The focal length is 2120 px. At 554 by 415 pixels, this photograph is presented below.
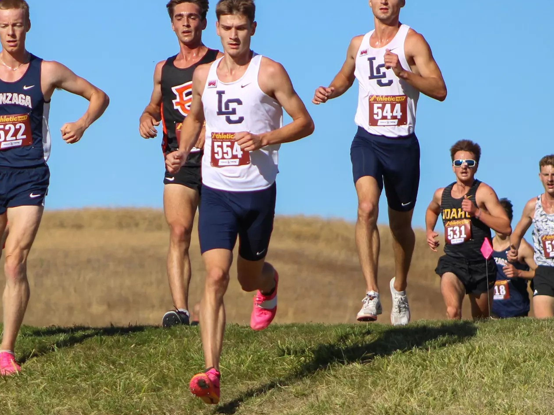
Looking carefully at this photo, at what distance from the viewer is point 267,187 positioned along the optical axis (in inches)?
639

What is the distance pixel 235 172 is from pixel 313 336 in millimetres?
4348

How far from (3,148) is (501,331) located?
5.10 meters

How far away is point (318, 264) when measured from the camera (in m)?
58.7

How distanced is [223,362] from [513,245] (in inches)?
401

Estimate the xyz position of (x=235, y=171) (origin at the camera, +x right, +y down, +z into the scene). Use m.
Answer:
(-0.32, -0.27, 16.01)

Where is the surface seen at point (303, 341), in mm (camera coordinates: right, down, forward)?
(240, 1226, 19370)

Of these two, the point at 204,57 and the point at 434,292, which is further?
the point at 434,292

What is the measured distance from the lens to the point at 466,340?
62.3 feet

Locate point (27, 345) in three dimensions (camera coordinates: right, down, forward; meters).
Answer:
(-2.32, 1.29, 19.71)

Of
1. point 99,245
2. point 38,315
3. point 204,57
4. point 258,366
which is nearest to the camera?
point 258,366

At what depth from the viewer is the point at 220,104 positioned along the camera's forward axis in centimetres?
1604

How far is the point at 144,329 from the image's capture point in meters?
21.0

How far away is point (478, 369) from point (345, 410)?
1.58 meters

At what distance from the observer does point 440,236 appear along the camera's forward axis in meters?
57.7

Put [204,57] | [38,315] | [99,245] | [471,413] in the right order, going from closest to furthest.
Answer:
[471,413], [204,57], [38,315], [99,245]

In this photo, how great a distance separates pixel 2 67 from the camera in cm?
1811

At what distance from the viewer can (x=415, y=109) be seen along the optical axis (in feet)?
68.6

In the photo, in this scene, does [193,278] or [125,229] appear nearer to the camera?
[193,278]

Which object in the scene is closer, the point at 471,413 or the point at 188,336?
the point at 471,413

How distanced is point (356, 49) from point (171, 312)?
328 centimetres

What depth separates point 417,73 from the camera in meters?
20.8

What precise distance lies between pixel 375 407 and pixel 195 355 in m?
3.19
